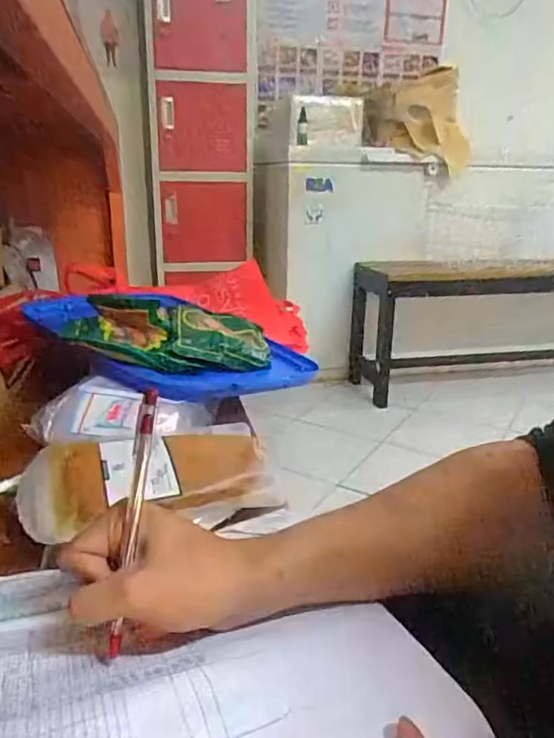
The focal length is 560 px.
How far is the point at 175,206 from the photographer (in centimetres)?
210.0

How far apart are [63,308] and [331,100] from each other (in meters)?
1.601

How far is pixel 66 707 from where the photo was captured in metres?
0.284

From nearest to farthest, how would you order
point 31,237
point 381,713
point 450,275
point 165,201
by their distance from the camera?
1. point 381,713
2. point 31,237
3. point 450,275
4. point 165,201

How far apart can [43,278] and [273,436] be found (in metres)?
0.838

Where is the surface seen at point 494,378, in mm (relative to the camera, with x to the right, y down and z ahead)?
(836, 36, 2154)

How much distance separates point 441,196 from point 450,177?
2.65 inches

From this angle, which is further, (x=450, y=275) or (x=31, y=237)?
(x=450, y=275)

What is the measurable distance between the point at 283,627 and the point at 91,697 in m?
0.115

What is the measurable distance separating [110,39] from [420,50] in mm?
1353

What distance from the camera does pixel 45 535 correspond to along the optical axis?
1.352ft

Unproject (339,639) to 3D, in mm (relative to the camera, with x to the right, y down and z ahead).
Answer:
(37, 161, 333)

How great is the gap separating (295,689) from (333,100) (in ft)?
7.107

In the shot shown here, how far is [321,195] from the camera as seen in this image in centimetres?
195.4

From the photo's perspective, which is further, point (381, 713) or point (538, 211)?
point (538, 211)

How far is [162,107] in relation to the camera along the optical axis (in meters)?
2.197

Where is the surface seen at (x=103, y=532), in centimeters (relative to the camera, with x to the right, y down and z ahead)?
(-10.0, 9.4, 32.3)

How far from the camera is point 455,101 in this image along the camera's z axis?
7.007ft

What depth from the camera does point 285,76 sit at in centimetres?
253.3

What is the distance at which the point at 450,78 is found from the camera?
207.3cm

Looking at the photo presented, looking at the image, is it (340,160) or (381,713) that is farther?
(340,160)

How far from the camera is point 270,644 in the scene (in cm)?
32.8

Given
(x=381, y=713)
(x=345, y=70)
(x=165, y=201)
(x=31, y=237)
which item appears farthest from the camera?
(x=345, y=70)
